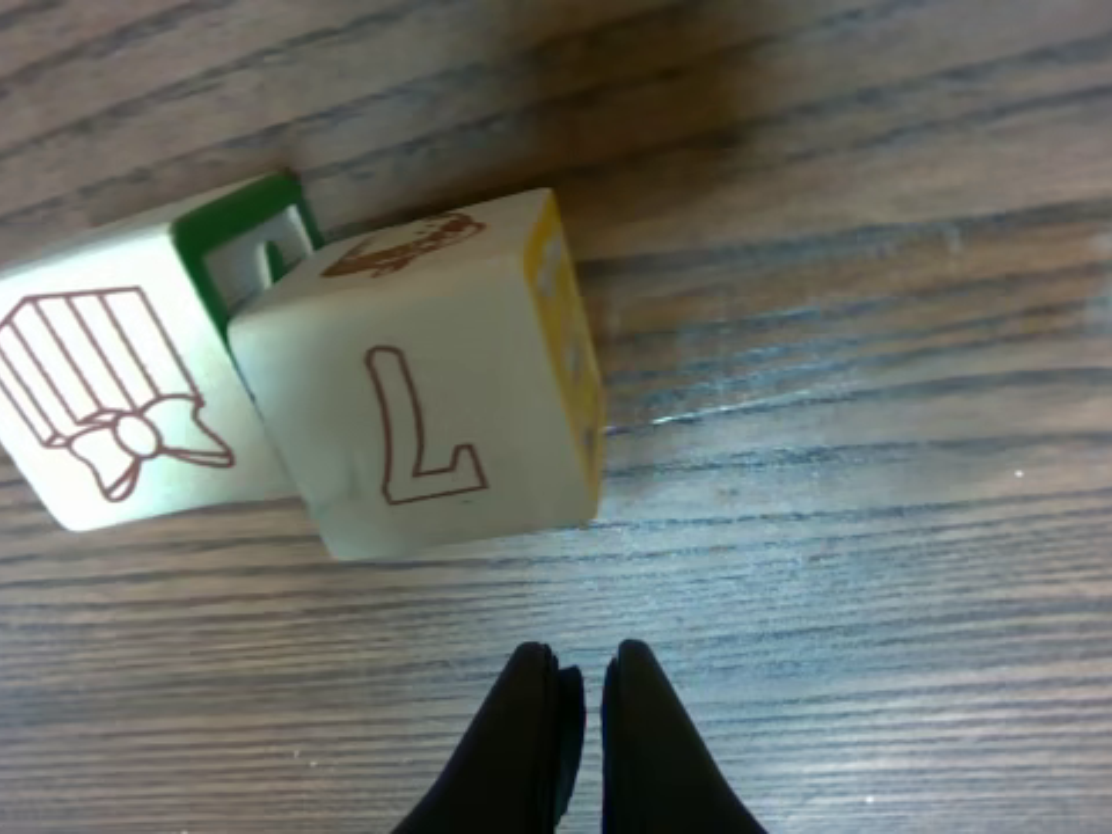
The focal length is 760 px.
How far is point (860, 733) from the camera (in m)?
0.131
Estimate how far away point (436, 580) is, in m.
0.123
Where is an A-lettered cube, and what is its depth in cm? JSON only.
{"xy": [79, 337], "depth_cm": 7.3}
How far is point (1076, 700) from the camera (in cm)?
12.4
